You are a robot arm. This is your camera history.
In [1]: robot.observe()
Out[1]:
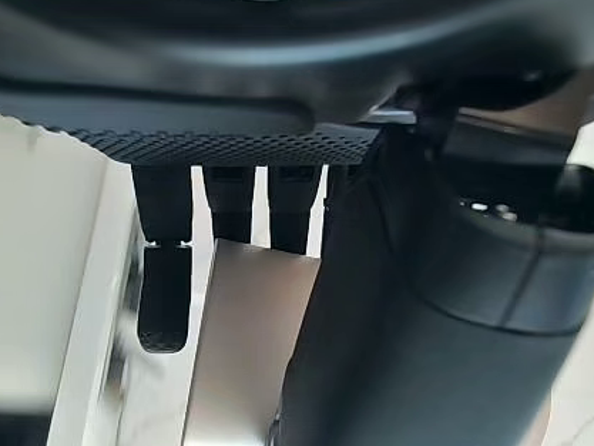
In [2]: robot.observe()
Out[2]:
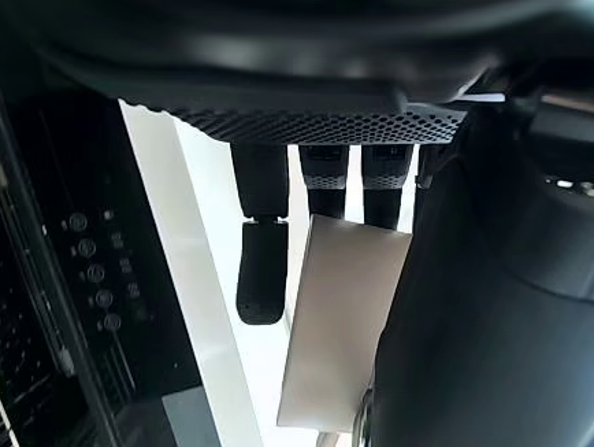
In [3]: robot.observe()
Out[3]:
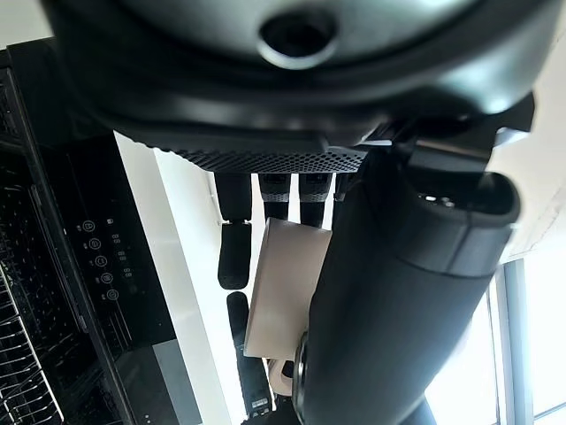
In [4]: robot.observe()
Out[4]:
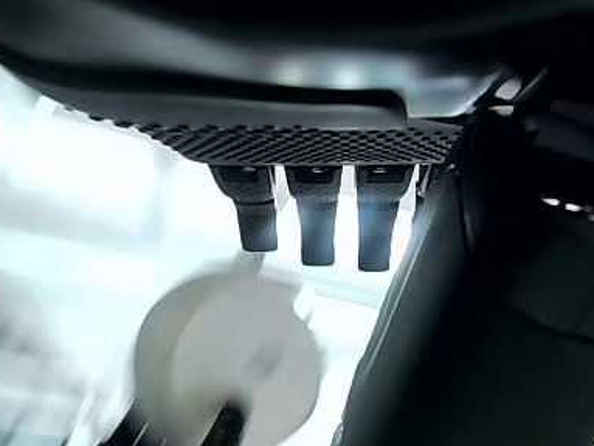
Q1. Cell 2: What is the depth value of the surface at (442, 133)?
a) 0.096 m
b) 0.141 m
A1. a

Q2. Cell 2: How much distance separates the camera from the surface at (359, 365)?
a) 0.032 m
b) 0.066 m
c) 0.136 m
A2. c

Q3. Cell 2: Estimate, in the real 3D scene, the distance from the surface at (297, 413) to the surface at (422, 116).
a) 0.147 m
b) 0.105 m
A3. b

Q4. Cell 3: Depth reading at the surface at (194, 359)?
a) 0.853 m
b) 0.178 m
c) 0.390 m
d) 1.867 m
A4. c

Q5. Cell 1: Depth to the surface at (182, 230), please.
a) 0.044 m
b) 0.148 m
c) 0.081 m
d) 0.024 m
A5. b

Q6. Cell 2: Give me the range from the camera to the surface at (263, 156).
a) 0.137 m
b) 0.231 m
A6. a

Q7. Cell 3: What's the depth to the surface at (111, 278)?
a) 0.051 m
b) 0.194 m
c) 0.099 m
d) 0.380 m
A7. d

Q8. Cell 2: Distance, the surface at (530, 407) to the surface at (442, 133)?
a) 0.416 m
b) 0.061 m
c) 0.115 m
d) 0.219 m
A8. b

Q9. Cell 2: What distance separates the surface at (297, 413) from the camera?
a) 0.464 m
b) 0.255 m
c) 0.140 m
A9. c

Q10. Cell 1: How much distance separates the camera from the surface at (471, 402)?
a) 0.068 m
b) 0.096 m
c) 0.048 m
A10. a

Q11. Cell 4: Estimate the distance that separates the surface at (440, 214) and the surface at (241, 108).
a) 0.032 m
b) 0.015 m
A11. a

